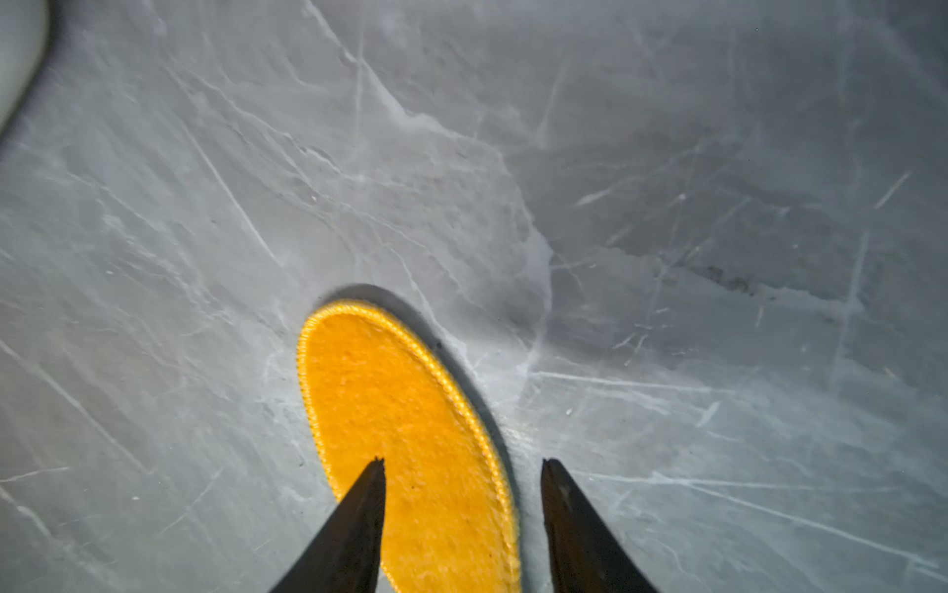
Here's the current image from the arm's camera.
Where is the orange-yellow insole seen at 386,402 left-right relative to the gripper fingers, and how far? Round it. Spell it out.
Left by three centimetres.
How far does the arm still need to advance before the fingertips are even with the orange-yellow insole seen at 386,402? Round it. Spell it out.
Four centimetres.
